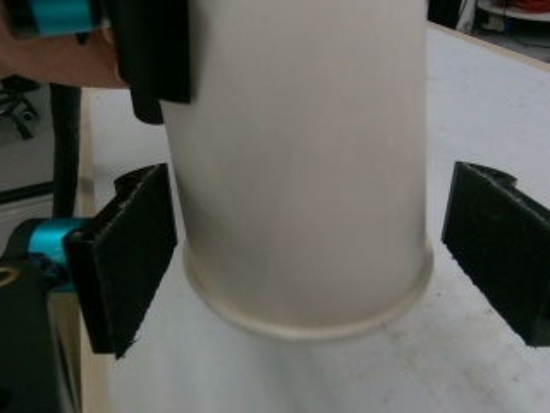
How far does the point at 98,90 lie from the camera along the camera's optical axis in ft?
1.541

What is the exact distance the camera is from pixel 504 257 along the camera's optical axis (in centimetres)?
8.4

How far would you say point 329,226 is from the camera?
0.279 feet

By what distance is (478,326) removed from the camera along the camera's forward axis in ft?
0.644

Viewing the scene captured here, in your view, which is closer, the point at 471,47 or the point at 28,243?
the point at 28,243

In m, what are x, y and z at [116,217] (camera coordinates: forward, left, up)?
(0.080, 0.034, -0.002)

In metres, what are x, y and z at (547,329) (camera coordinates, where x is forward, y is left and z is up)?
(0.075, -0.055, -0.025)

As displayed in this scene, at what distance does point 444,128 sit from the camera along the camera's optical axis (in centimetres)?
35.0

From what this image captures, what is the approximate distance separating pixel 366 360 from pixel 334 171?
14.1 centimetres

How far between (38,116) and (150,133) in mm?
1876

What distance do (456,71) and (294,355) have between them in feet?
1.343

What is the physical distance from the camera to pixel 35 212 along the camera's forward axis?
1.316 m

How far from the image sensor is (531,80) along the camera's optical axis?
41.9cm

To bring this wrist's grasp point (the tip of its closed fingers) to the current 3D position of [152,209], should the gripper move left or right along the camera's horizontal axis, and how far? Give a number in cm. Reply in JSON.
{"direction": "left", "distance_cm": 4.1}

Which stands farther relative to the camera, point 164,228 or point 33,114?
point 33,114

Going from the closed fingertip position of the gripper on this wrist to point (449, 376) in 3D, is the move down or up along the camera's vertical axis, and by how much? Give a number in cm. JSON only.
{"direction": "down", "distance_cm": 7.5}

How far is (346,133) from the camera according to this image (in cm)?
7.7

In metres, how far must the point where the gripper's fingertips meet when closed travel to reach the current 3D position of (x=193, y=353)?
0.122

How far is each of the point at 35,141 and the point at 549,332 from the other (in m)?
1.996

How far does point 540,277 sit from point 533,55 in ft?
9.422

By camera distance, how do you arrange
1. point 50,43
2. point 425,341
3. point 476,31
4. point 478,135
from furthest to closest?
point 476,31 > point 478,135 > point 425,341 > point 50,43

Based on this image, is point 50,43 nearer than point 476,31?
Yes

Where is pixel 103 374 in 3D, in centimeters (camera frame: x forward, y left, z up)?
(19.1, 8.7, -8.6)

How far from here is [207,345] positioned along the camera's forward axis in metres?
0.199

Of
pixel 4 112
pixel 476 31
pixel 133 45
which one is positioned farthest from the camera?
pixel 476 31

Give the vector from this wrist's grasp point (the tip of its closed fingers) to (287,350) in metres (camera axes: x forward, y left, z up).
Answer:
(0.082, 0.003, -0.068)

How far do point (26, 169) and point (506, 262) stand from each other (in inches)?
70.46
